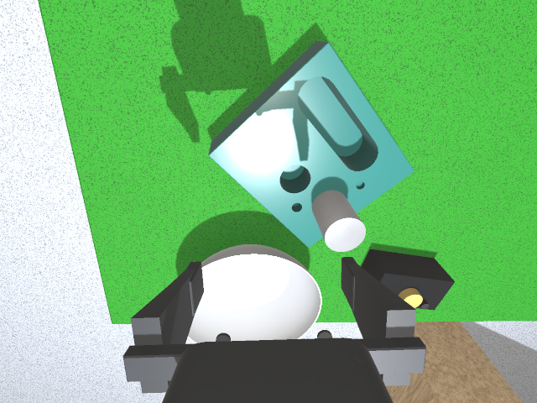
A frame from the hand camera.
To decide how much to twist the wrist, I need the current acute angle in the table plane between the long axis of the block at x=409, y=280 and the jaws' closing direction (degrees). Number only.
15

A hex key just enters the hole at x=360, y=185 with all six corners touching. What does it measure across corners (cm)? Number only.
0.8

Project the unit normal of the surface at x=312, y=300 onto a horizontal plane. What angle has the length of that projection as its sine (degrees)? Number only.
68

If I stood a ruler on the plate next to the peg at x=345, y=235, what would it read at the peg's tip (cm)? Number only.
4.5

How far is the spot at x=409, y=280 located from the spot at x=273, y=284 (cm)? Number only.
15.3

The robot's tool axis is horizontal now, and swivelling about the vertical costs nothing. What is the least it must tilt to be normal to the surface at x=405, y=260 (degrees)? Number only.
0

